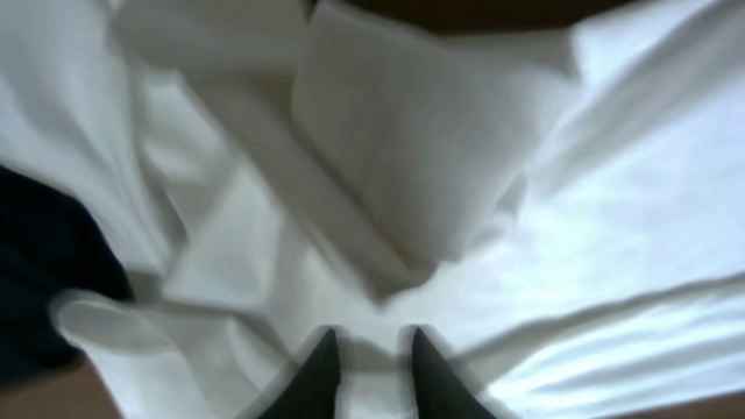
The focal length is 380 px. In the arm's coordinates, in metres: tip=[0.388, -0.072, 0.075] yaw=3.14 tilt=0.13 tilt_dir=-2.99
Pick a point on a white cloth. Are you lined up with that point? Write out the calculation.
White cloth: at (586, 312)
Where the gripper would land: (353, 233)
Error right in the image: about 0.131 m
Error up in the image: about -0.070 m
Image right, in the arm's axes = (cos(yaw), sin(yaw)) = (cos(3.14), sin(3.14)) = (-1.000, 0.002)
Image up, in the arm's axes = (-sin(yaw), cos(yaw)) = (-0.002, -1.000)
Move = error right * image right + error up * image up = 0.131 * (-1.000, 0.002) + (-0.070) * (-0.002, -1.000) = (-0.131, 0.070) m
New position = tip + move = (0.388, -0.072) + (-0.131, 0.070) = (0.257, -0.002) m
Length of the move = sqrt((-0.131)^2 + 0.070^2) = 0.149 m
Lined up (within 0.02 m)? 0.149 >= 0.02, so no
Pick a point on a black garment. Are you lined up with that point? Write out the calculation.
Black garment: at (58, 257)
Where the gripper would land: (353, 233)
Error right in the image: about -0.112 m
Error up in the image: about -0.006 m
Image right, in the arm's axes = (cos(yaw), sin(yaw)) = (cos(3.14), sin(3.14)) = (-1.000, 0.002)
Image up, in the arm's axes = (-sin(yaw), cos(yaw)) = (-0.002, -1.000)
Move = error right * image right + error up * image up = -0.112 * (-1.000, 0.002) + (-0.006) * (-0.002, -1.000) = (0.112, 0.006) m
New position = tip + move = (0.388, -0.072) + (0.112, 0.006) = (0.500, -0.066) m
Length of the move = sqrt(0.112^2 + 0.006^2) = 0.112 m
Lined up (within 0.02 m)? 0.112 >= 0.02, so no
